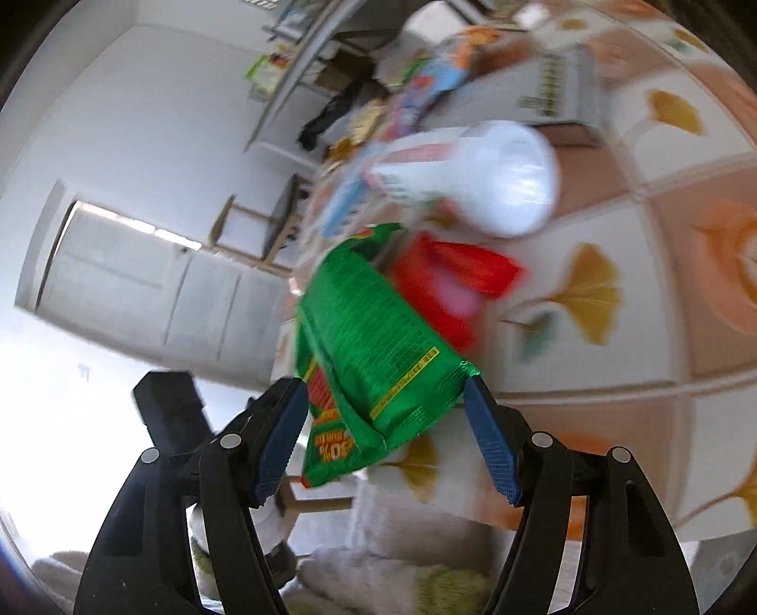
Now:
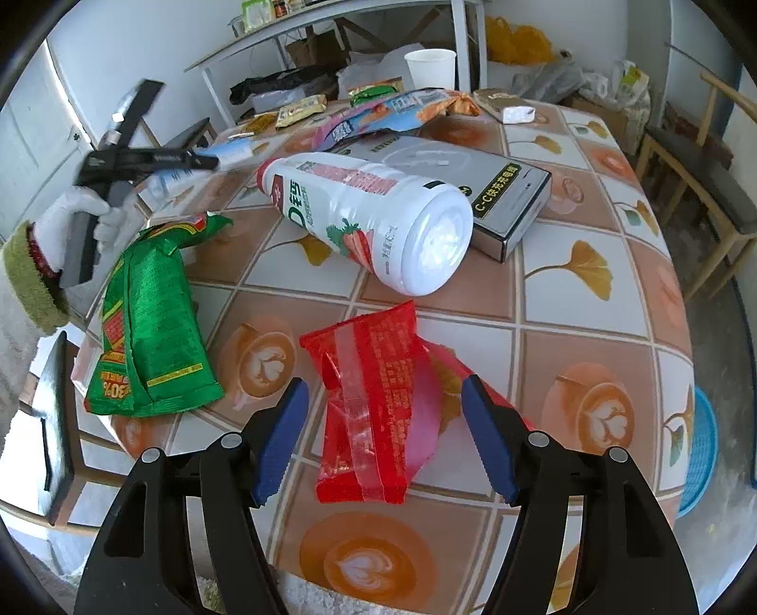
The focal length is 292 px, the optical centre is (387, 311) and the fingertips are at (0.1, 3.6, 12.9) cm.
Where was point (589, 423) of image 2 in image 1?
[745, 267]
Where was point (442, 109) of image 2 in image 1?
[471, 49]
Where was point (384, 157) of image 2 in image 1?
[454, 115]
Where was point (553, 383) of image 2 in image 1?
[694, 238]
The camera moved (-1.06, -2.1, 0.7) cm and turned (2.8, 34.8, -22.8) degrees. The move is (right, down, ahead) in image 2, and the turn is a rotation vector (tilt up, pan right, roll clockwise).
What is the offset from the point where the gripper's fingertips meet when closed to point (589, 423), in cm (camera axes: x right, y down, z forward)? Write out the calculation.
Same point in image 1: (745, 267)
Lens distortion: too large to triangulate
Depth ≈ 11.5 cm
Right of the camera ≈ 10.4 cm
Down from the camera ≈ 5.7 cm
Offset = (right, down, depth) − fingertips = (10.4, 5.7, 11.5) − (0.1, 3.6, 12.9) = (10.3, 2.1, -1.4) cm
Would closing now pinch that exact spot? no
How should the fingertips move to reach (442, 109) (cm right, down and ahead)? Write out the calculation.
Same point in image 1: (471, 49)
Lens distortion: too large to triangulate
Depth ≈ 22.9 cm
Right of the camera ≈ 5.3 cm
Down from the camera ≈ -19.6 cm
Offset = (right, down, depth) − fingertips = (5.3, -19.6, 22.9) − (0.1, 3.6, 12.9) = (5.2, -23.2, 10.0) cm
Would closing now pinch that exact spot? no
